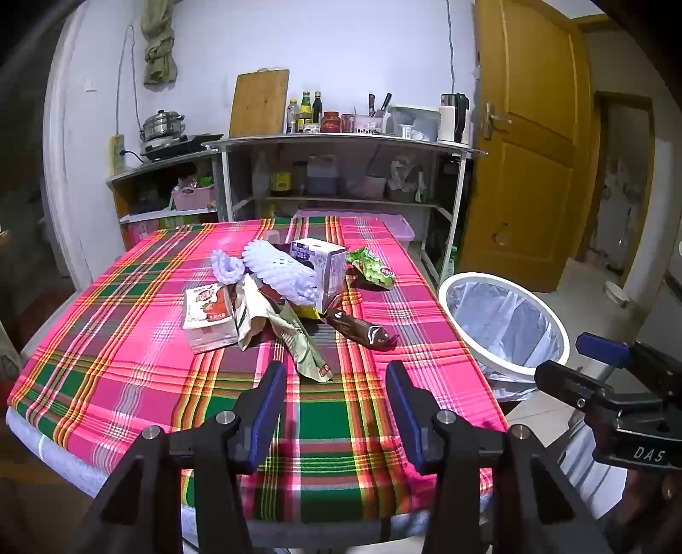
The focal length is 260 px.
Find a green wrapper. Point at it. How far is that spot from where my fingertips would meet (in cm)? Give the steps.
Where the fingertips would meet: pixel (337, 366), depth ~ 13.1 cm
Green wrapper: pixel (373, 266), depth ~ 33.2 cm
Forward = object depth - fingertip depth = 33.2 - 13.1 = 20.1 cm
Right of the fingertips ~ 4.5 cm
Down from the fingertips ~ -7.6 cm
Straight-line distance = sqrt(forward**2 + right**2 + down**2) = sqrt(20.1**2 + 4.5**2 + (-7.6)**2) = 22.0 cm
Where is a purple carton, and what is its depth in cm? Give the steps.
Location: (322, 264)
Opposite edges: (312, 238), (339, 295)
Size in pixels = sqrt((339 - 312)**2 + (295 - 238)**2) = 63 px
Physical size ~ 6.9 cm
Distance = focal length * physical size / size in pixels = 260 * 6.9 / 63 = 28.5 cm
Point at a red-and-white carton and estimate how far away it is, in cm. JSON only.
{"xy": [209, 318], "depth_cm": 22.9}
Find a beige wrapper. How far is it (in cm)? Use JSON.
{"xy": [294, 341], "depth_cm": 22.3}
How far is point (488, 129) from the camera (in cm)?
87.4
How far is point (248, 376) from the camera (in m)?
0.214
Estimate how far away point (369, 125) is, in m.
1.122
